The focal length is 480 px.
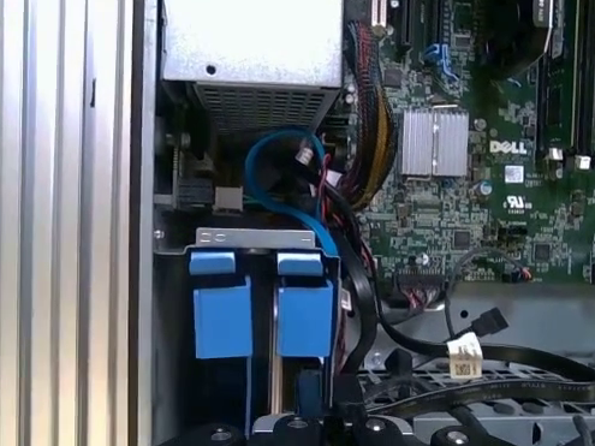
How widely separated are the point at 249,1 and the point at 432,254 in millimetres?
211

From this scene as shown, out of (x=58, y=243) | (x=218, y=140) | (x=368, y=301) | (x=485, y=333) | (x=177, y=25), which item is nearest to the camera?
(x=177, y=25)

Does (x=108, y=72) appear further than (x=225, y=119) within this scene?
Yes

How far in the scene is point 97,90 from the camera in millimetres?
320

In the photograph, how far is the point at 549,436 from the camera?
242 mm

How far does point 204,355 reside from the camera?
17.2 cm

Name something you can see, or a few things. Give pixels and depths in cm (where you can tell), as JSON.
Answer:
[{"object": "black flat cable", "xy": [492, 391]}, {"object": "disk", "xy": [225, 322], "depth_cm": 17.3}, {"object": "blue looped cable", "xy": [253, 171]}]

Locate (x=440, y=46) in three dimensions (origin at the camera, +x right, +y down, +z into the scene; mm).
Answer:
(91, -113, 310)

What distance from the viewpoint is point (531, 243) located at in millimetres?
328

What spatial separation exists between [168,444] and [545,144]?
30.7 centimetres

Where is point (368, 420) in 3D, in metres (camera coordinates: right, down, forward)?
(0.018, 0.050, 0.118)

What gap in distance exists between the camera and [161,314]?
18.1 cm

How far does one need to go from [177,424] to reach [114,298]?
0.117 meters

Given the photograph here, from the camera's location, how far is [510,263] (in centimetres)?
32.5

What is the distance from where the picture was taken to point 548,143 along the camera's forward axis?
0.315 metres

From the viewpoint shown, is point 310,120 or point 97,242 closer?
point 310,120

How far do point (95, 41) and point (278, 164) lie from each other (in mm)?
169

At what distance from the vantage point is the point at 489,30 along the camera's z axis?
30.0 centimetres
